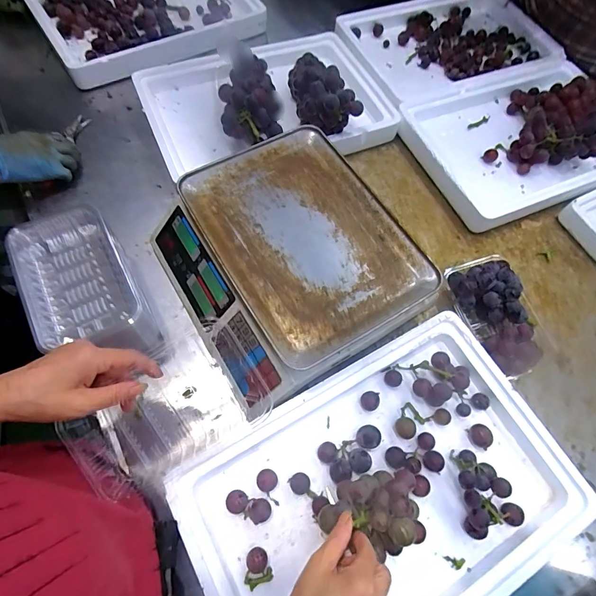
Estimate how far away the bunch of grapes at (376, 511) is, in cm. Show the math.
Edges: (336, 490), (425, 535)
Physical size ≈ 11.2 cm
Size in pixels = sqrt((425 - 336)^2 + (535 - 490)^2) = 100 px
Focal length ≈ 370 px
Distance = focal length * physical size / size in pixels = 370 * 11.2 / 100 = 41.4 cm
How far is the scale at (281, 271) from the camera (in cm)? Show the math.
Edges: (214, 161), (342, 363)
Physical size ≈ 34.2 cm
Size in pixels = sqrt((342 - 214)^2 + (363 - 161)^2) = 239 px
Distance = focal length * physical size / size in pixels = 370 * 34.2 / 239 = 52.9 cm
